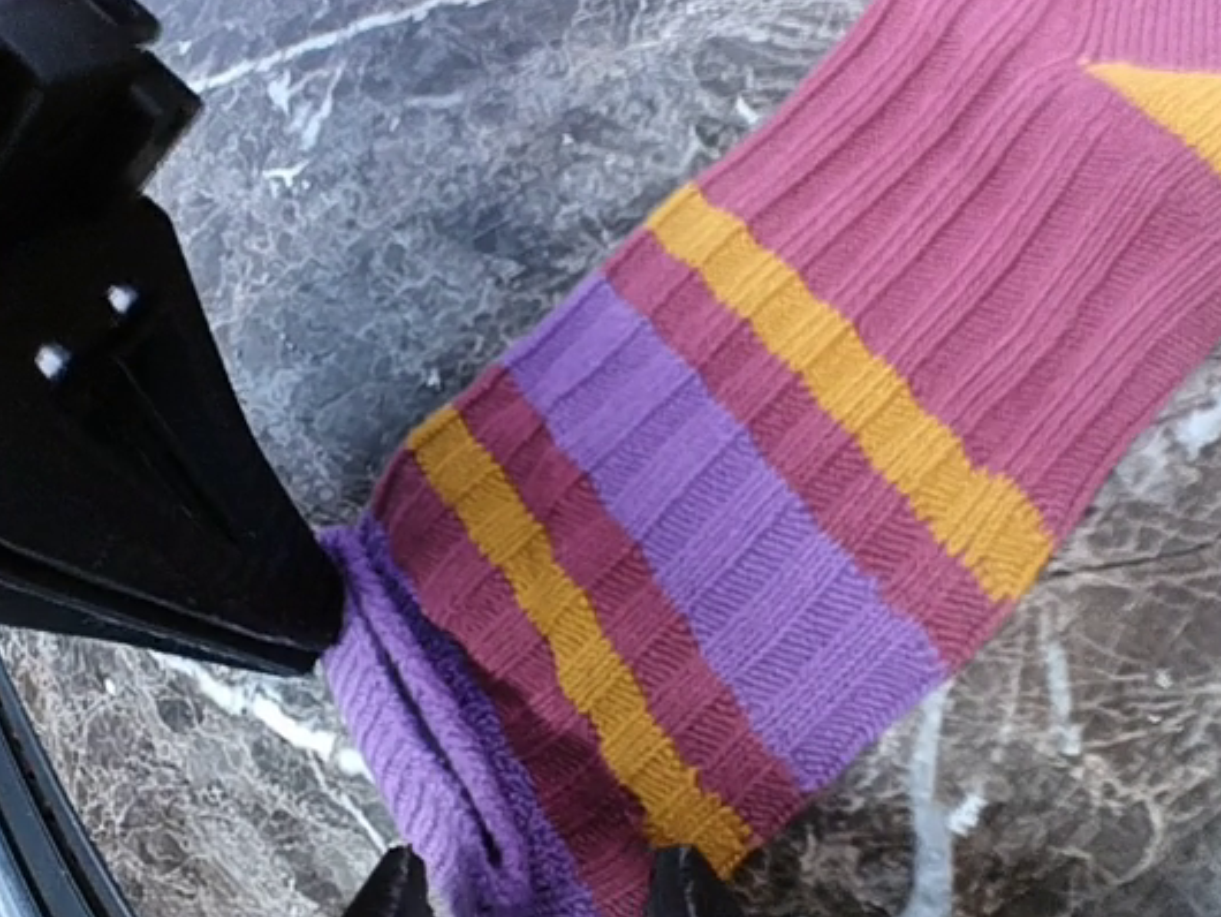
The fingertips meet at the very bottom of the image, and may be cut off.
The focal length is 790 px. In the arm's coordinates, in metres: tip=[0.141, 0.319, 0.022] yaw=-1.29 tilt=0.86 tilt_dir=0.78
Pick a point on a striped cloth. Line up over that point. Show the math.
Striped cloth: at (660, 574)
Spot straight below the gripper: (556, 880)
Gap right in the image ≈ 0.014 m
Gap up in the image ≈ 0.042 m
Image right, in the arm's axes = (cos(yaw), sin(yaw)) = (cos(-1.29), sin(-1.29)) = (0.277, -0.961)
Image up, in the arm's axes = (-sin(yaw), cos(yaw)) = (0.961, 0.277)
Move = gap right * image right + gap up * image up = 0.014 * (0.277, -0.961) + 0.042 * (0.961, 0.277) = (0.044, -0.002) m
New position = tip + move = (0.141, 0.319) + (0.044, -0.002) = (0.185, 0.317) m
Length of the move = sqrt(0.044^2 + (-0.002)^2) = 0.044 m
Lined up before the move (within 0.02 m)? 0.044 >= 0.02, so no
